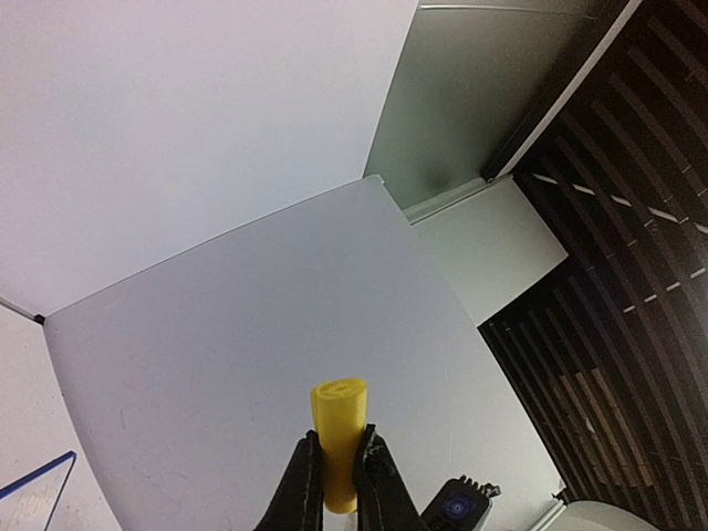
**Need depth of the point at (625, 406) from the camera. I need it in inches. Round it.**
63 in

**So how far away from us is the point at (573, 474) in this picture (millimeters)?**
2097 mm

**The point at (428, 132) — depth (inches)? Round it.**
44 in

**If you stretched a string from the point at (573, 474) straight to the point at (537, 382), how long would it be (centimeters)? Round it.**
84 cm

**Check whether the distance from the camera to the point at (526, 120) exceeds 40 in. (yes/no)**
yes

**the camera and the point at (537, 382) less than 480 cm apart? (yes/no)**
yes

